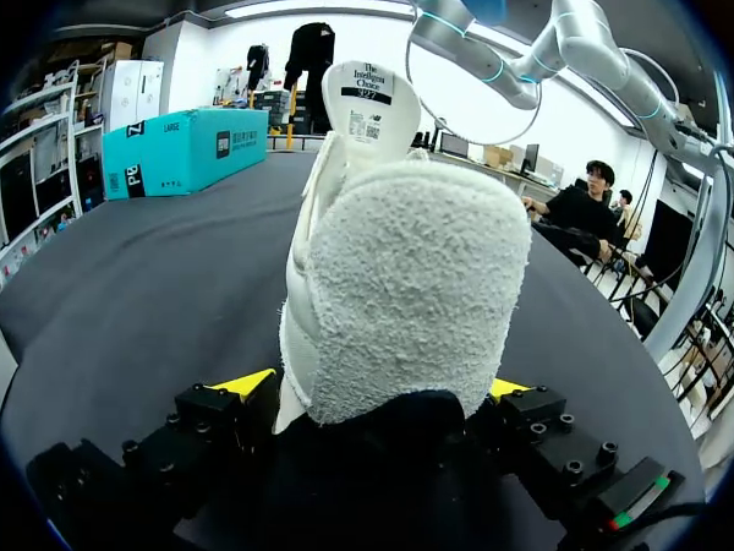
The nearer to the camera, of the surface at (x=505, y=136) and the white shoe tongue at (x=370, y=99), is the white shoe tongue at (x=370, y=99).
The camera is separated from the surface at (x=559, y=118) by 248.2 centimeters.
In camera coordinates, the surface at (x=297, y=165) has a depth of 62.5 centimeters.
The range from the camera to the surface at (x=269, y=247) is 24.3 centimeters.
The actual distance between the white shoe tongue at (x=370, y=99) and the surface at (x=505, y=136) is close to 364.2 centimeters.
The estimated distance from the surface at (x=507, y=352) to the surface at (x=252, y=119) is 70.1 centimeters.
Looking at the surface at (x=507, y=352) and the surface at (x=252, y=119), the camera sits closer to the surface at (x=507, y=352).
